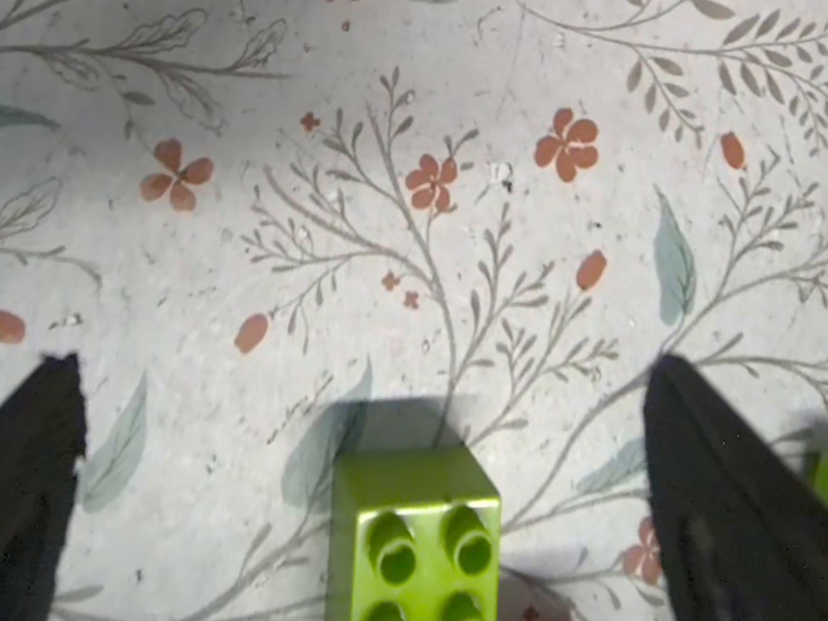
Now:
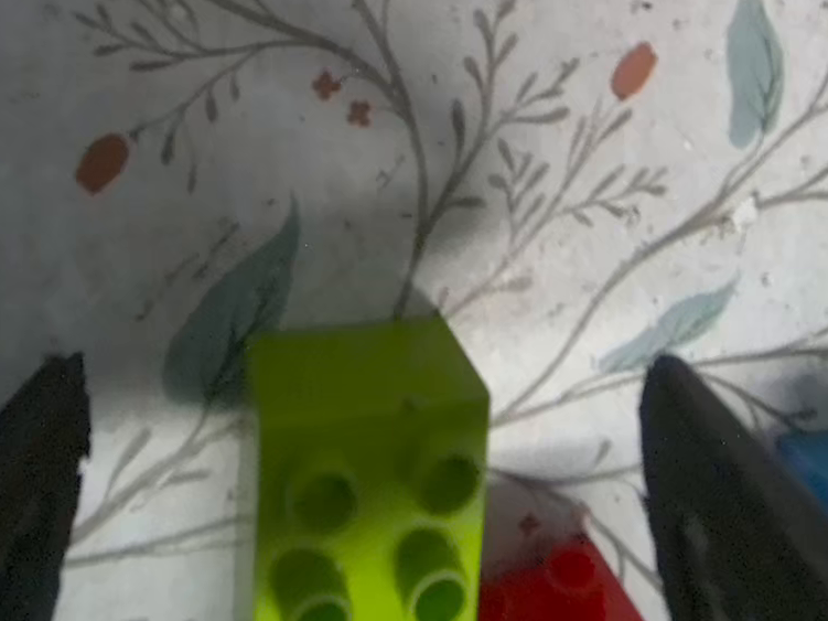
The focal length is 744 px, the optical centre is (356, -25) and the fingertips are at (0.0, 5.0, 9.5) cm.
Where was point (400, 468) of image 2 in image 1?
[445, 543]
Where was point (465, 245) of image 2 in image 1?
[481, 394]
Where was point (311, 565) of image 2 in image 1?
[387, 613]
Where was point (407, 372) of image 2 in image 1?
[445, 481]
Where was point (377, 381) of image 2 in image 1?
[426, 485]
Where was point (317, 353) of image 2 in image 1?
[383, 468]
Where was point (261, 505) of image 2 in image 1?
[345, 583]
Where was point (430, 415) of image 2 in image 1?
[463, 505]
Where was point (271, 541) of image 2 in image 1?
[361, 598]
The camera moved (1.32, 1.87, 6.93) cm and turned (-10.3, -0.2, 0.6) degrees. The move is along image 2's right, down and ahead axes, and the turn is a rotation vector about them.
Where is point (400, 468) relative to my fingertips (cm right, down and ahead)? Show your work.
Same point in image 1: (445, 543)
Lens distortion: small, but non-square pixels can throw off triangulation
Depth ≈ 9.6 cm
Right of the camera ≈ 0.6 cm
Down from the camera ≈ 6.0 cm
Offset = (right, down, depth) − fingertips = (0.6, 6.0, 9.6) − (0.0, 5.0, 9.5) = (0.6, 1.0, 0.1) cm
Between the fingers? yes
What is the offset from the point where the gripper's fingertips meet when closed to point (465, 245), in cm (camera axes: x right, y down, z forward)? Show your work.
Same point in image 1: (481, 394)
Lens distortion: small, but non-square pixels can throw off triangulation
Depth ≈ 11.8 cm
Right of the camera ≈ 1.7 cm
Down from the camera ≈ 4.0 cm
Offset = (right, down, depth) − fingertips = (1.7, 4.0, 11.8) − (0.0, 5.0, 9.5) = (1.7, -1.0, 2.3) cm
Between the fingers? no
